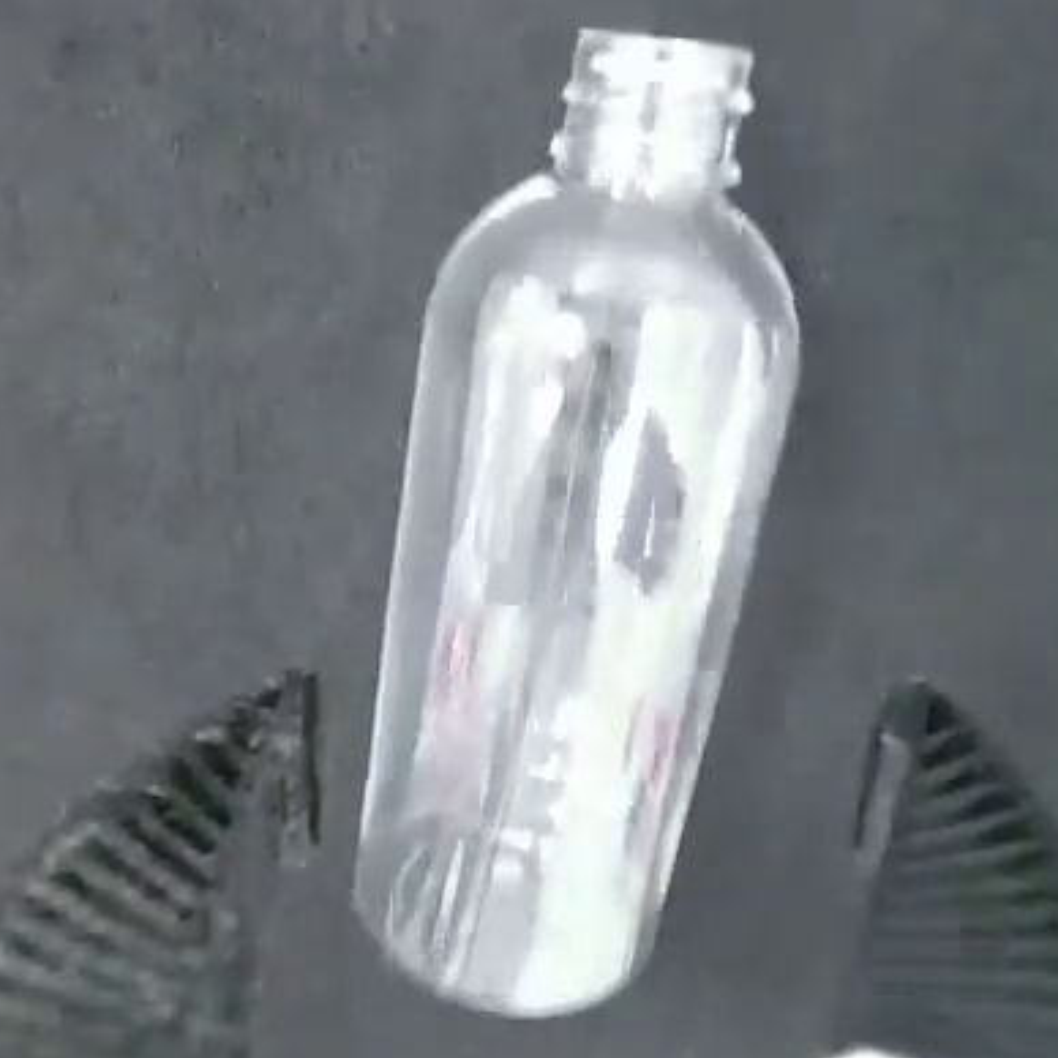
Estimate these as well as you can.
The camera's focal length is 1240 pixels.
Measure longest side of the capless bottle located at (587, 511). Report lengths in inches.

4.6 inches

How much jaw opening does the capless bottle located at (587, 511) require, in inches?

1.7 inches

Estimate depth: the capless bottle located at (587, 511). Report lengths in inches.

5.4 inches

